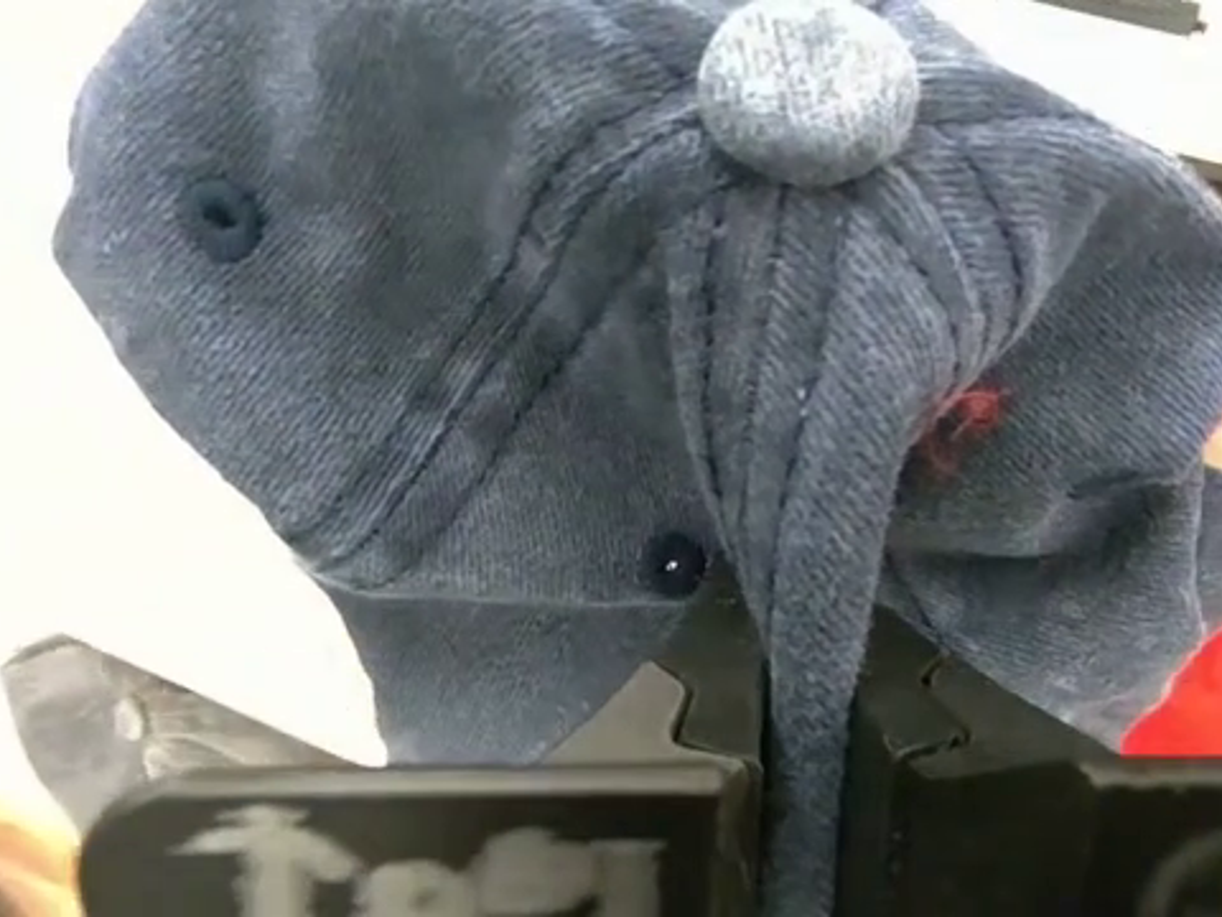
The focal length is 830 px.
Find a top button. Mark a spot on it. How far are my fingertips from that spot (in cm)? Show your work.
Where the fingertips would meet: pixel (788, 600), depth ≈ 10.9 cm
Top button: pixel (808, 82), depth ≈ 7.6 cm
Forward = object depth - fingertip depth = 7.6 - 10.9 = -3.3 cm
Right of the fingertips ≈ -0.1 cm
Down from the fingertips ≈ -5.3 cm
Total distance = √(forward² + right² + down²) = √((-3.3)² + (-0.1)² + (-5.3)²) = 6.2 cm
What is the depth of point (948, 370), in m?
0.081
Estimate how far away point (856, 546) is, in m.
0.076
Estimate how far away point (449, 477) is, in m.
0.106
